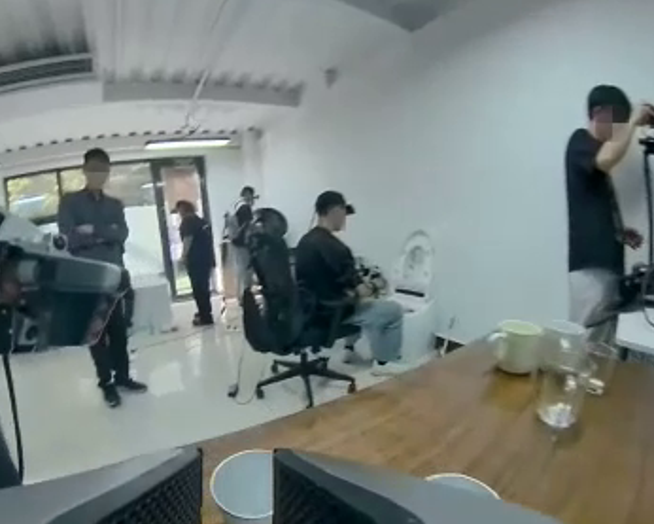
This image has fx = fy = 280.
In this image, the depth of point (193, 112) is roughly 10.6 ft.
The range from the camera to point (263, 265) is 4.9 ft.
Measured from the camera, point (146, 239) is 13.4 ft away.
